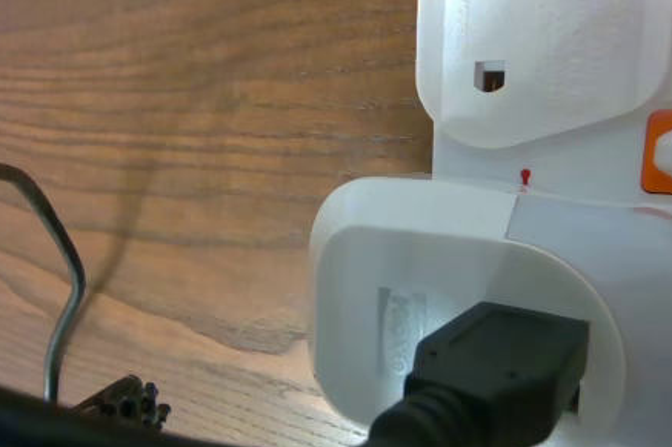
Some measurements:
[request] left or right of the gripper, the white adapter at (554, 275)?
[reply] right
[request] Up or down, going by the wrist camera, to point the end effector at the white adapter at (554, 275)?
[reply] up
